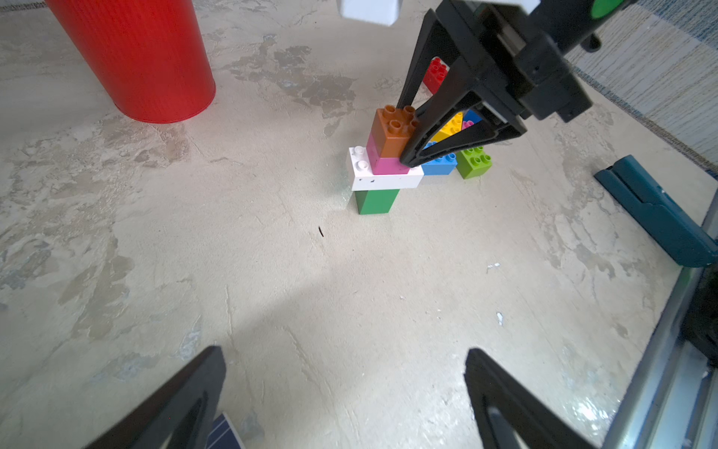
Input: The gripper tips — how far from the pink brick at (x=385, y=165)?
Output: The pink brick at (x=385, y=165) sits 14.6 cm from the gripper's fingertips.
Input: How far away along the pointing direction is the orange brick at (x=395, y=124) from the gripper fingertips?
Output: Along the tool axis, the orange brick at (x=395, y=124) sits beyond the tool tip by 13.8 cm.
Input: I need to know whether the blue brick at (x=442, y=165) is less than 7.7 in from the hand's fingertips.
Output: no
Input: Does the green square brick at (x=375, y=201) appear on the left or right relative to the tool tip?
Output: Measured against the claw, the green square brick at (x=375, y=201) lies right.
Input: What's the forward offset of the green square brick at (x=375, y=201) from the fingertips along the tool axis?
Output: To be level with the green square brick at (x=375, y=201), the gripper must still advance 16.3 cm.
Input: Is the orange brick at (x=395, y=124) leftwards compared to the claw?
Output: no
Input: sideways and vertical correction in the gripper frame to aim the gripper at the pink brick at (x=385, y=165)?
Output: The in-plane displacement from the gripper axis to the pink brick at (x=385, y=165) amounts to 2.9 cm to the right and 3.1 cm up.
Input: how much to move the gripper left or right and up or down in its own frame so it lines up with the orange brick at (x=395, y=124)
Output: The alignment correction needed for the orange brick at (x=395, y=124) in gripper coordinates is 3.5 cm to the right and 6.2 cm up.
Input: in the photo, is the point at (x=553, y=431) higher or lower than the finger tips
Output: The point at (x=553, y=431) is lower in the photo.
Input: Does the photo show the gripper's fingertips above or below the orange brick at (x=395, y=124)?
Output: In the photo, the gripper's fingertips are below the orange brick at (x=395, y=124).
